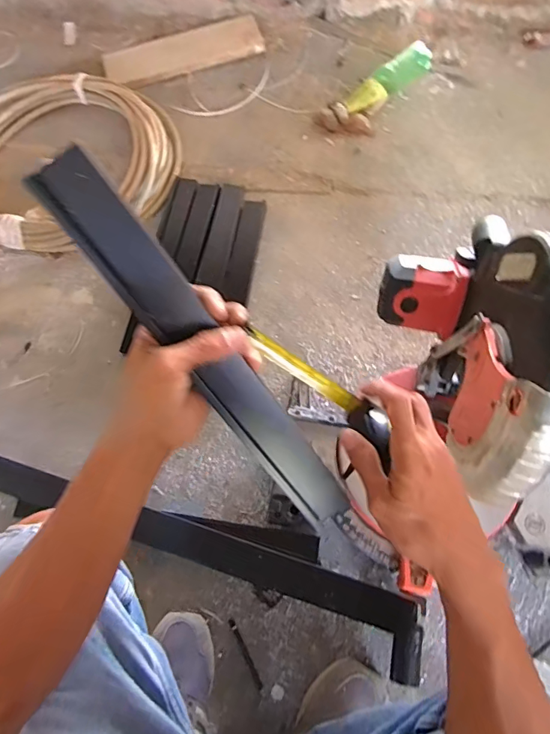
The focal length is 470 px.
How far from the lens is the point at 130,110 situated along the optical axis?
37.69 inches

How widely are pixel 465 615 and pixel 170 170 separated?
907 millimetres

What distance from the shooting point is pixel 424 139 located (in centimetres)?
95.2

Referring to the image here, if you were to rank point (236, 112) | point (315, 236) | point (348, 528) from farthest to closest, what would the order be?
1. point (236, 112)
2. point (315, 236)
3. point (348, 528)

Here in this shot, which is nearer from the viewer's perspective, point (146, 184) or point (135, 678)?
point (135, 678)

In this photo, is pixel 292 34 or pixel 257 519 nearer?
pixel 257 519

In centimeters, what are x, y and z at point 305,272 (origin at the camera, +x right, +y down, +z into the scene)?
(5.8, -17.7, 87.7)

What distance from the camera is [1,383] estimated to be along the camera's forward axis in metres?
0.819

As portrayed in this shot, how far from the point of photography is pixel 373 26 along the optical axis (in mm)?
1076

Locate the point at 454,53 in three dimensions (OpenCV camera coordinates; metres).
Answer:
(0.391, -0.683, 1.017)

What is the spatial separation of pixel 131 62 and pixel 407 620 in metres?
1.223

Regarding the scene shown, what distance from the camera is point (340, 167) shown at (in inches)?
38.02

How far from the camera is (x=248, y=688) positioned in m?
0.652

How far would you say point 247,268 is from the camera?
0.877 m

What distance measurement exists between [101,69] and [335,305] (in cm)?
78.1

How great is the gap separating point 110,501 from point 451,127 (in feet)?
3.184

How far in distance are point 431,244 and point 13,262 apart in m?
0.807

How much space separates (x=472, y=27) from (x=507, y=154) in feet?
1.107

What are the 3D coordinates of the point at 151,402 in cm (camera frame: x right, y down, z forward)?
(-9.2, 2.6, 34.7)

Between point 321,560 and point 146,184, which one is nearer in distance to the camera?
point 321,560

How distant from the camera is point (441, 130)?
3.133 feet

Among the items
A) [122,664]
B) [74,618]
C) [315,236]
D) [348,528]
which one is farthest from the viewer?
[315,236]

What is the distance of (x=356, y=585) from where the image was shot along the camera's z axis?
26.28 inches
